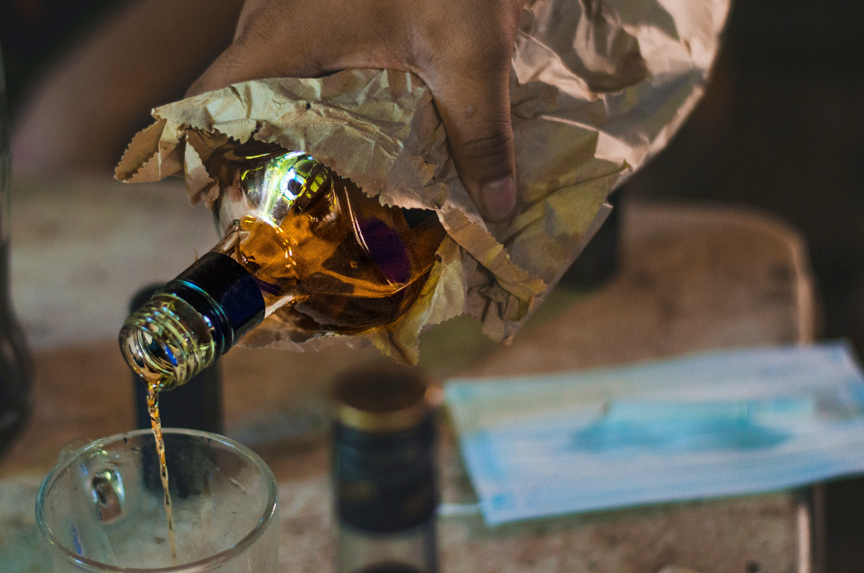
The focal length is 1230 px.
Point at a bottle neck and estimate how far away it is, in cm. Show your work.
Pixel: (191, 321)
Endpoints: (132, 368), (249, 274)
Size in the image = sqrt((249 - 132)**2 + (368 - 274)**2) = 150 px
True size ~ 5.1 cm
Depth = focal length * true size / size in the image = 1230 * 5.1 / 150 = 41.8 cm
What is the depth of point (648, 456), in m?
0.622
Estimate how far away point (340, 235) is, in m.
0.448
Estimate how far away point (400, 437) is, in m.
0.563
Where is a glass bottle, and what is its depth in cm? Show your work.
Pixel: (283, 264)
Endpoints: (120, 337), (431, 212)
Size in the image = sqrt((431 - 120)**2 + (337 - 212)**2) = 335 px
True size ~ 12.2 cm
Depth = focal length * true size / size in the image = 1230 * 12.2 / 335 = 44.8 cm
